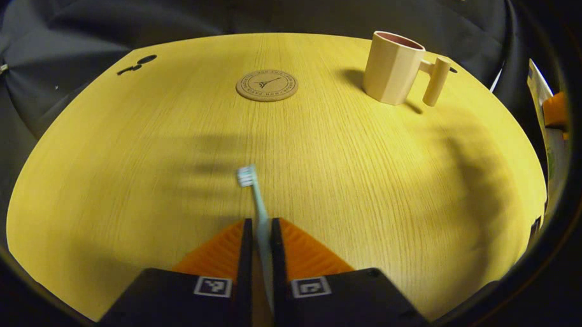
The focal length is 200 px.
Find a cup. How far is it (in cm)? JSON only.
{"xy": [398, 55], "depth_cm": 18.9}
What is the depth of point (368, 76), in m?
0.250
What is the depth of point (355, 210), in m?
0.147
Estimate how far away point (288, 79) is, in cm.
28.9
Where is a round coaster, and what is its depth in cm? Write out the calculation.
Pixel: (265, 84)
Endpoints: (236, 88), (296, 83)
Size in pixels = sqrt((296 - 236)^2 + (88 - 83)^2) = 60 px
True size: about 8.7 cm
Distance = focal length * true size / size in pixels = 200 * 8.7 / 60 = 29.0 cm
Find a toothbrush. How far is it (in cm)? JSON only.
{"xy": [248, 177], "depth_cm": 17.4}
